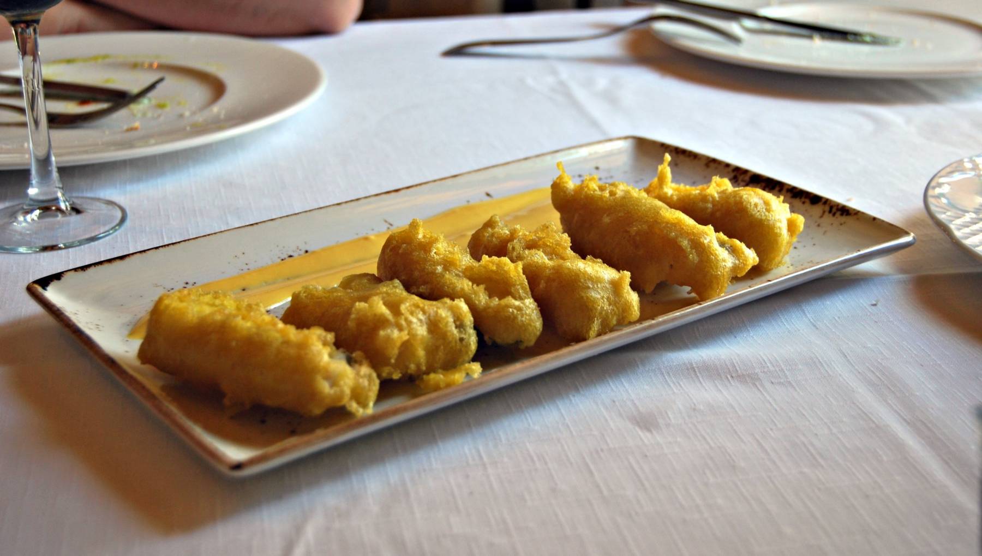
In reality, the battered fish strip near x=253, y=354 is 3.2 cm wide.
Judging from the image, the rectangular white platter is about 32.2 cm long.
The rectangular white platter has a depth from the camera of 54.8 cm.
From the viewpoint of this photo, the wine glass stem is 56.7 cm away.
